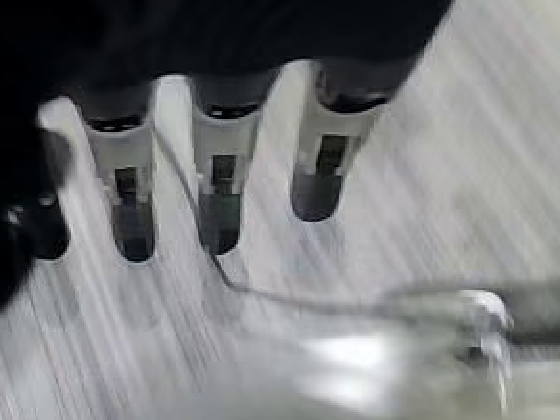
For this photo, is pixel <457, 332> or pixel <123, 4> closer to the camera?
pixel <123, 4>
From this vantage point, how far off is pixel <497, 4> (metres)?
0.76
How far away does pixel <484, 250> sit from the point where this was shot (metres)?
0.65
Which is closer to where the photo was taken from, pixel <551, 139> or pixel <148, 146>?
pixel <148, 146>
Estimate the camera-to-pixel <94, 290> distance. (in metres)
0.62
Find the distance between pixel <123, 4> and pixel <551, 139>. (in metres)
0.70
